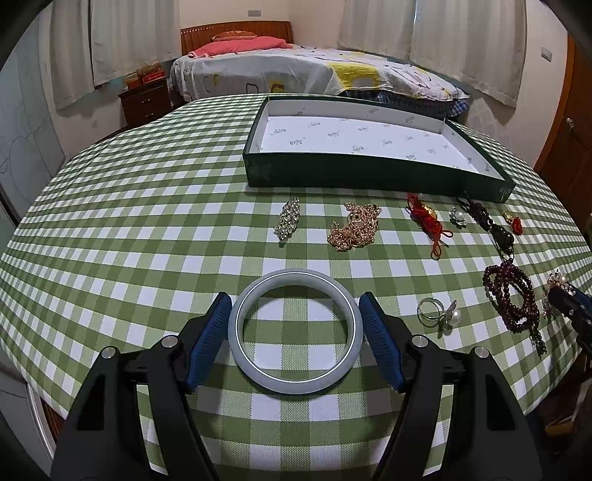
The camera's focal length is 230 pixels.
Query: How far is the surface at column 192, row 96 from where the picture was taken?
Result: Close to 134.4 cm.
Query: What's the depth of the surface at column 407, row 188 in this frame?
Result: Depth: 20.4 cm.
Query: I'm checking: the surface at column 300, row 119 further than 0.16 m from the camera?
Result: Yep
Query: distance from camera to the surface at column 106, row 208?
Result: About 18.8 cm from the camera.
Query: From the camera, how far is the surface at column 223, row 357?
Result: Somewhere near 10.7 cm.
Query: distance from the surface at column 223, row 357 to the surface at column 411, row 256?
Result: Straight line: 14.4 cm.
